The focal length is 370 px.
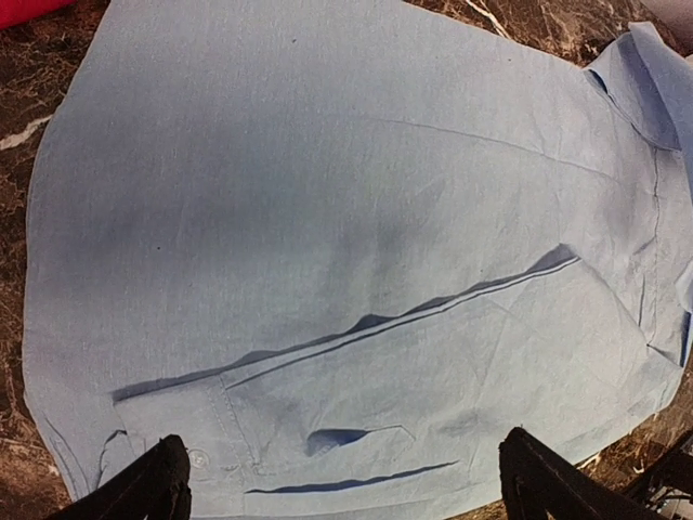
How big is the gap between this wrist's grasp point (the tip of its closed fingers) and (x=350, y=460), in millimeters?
123

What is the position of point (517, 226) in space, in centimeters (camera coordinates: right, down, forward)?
(12.2, -2.3, 23.2)

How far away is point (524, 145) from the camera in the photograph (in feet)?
0.768

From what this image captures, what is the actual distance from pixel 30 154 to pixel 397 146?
0.690 feet

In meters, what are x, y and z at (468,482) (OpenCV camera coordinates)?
(0.098, 0.164, 0.231)

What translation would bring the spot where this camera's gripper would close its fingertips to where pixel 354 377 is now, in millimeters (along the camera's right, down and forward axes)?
(7, 10, 106)

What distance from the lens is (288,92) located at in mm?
183

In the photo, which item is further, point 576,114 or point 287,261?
point 576,114

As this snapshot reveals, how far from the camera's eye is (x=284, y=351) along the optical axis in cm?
18.6

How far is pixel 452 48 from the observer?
0.214 m

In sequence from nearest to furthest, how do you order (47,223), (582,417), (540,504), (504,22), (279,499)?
(540,504)
(47,223)
(279,499)
(504,22)
(582,417)

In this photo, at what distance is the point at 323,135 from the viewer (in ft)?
0.625

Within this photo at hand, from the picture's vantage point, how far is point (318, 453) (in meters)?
0.192

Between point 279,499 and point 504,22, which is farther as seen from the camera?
point 504,22

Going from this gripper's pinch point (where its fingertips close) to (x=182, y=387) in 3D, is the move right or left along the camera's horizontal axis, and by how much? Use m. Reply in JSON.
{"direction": "left", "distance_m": 0.080}

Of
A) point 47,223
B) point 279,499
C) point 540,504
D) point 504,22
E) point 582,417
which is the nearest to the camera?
point 540,504

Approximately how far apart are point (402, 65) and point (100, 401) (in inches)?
10.14

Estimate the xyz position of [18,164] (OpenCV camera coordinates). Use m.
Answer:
(-0.176, -0.054, 0.148)

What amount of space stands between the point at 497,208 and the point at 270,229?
0.146 m

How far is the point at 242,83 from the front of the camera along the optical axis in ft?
0.574

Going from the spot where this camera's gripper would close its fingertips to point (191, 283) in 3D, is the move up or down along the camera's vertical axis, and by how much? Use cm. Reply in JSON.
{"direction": "up", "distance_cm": 4.4}

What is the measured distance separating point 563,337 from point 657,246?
0.635 ft

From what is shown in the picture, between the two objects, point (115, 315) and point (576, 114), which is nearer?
point (115, 315)

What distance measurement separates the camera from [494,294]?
22.7 cm

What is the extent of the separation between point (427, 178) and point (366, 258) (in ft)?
0.199

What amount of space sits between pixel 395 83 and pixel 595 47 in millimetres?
273

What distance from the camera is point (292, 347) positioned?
0.616ft
